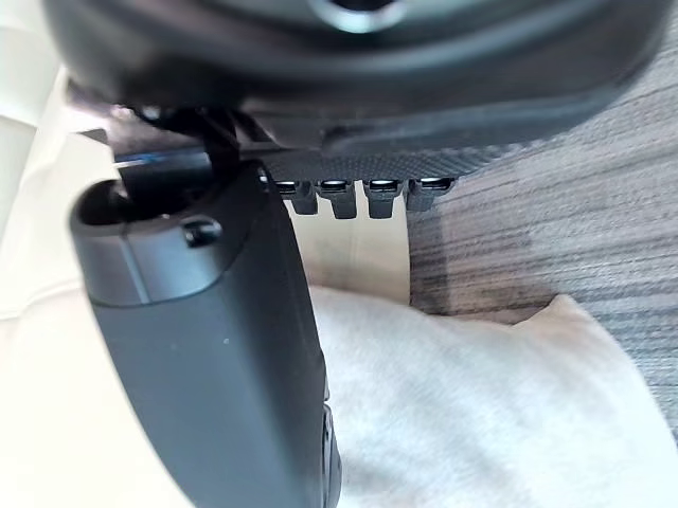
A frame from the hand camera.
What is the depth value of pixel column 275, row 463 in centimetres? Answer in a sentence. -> It's 6.8cm away.
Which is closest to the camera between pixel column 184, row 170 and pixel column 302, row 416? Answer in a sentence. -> Pixel column 184, row 170 is nearer the lens.
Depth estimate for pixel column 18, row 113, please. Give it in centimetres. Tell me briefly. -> 60.7cm from the camera.
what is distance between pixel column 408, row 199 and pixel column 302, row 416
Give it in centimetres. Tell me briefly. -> Approximately 7.7cm.
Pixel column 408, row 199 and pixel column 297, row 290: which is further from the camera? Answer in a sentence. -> It would be pixel column 408, row 199.
